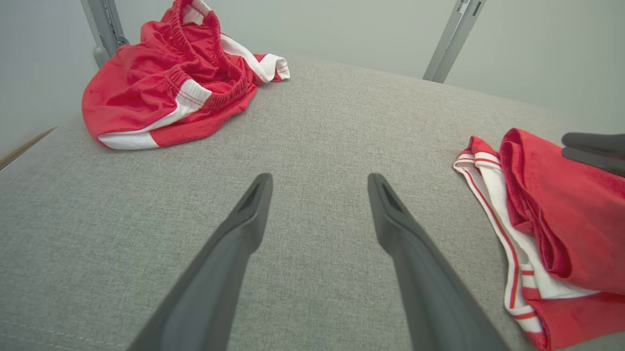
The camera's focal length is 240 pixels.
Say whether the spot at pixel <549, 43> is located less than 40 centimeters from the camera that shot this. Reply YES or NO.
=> NO.
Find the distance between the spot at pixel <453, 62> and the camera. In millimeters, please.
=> It's 720 millimeters away.
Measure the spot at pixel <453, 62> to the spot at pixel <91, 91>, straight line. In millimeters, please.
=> About 862 millimeters.
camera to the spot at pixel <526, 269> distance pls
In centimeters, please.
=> Roughly 17.6 centimeters from the viewpoint.
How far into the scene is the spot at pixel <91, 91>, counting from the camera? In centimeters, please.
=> Roughly 24.9 centimeters.
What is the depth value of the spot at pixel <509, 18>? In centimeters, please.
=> I'd estimate 62.9 centimeters.
